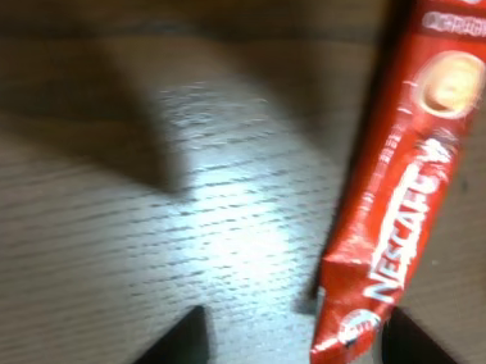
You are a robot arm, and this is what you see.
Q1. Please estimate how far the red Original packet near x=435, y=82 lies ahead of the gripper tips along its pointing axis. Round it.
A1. Approx. 3 cm.

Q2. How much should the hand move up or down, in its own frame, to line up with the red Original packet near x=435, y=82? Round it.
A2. Up by 5 cm.

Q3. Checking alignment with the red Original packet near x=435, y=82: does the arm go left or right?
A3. Right.

